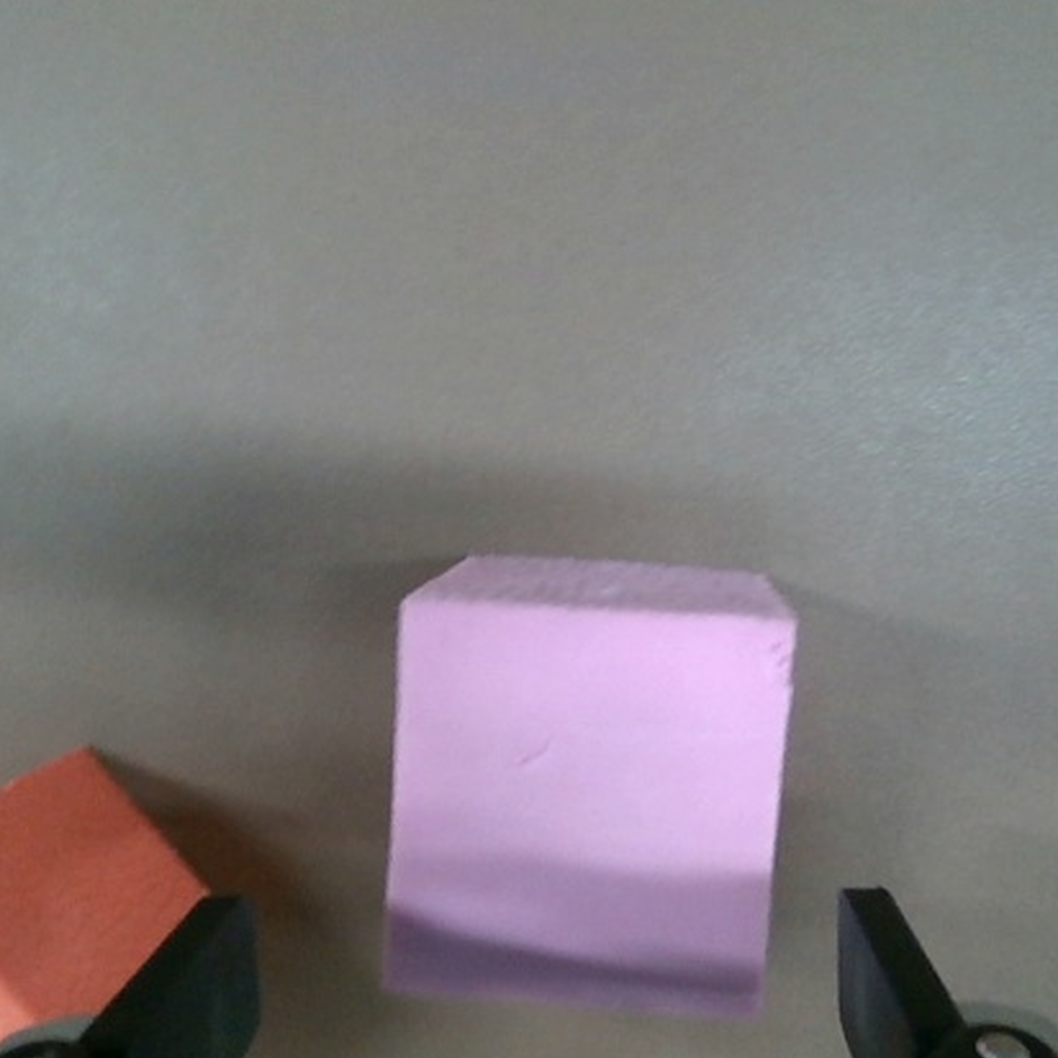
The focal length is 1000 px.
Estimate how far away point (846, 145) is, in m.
0.198
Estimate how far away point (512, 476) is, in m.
0.207
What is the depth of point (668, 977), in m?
0.154
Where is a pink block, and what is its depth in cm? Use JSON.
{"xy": [594, 707], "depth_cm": 15.1}
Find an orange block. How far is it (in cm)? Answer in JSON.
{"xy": [19, 910], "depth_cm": 17.4}
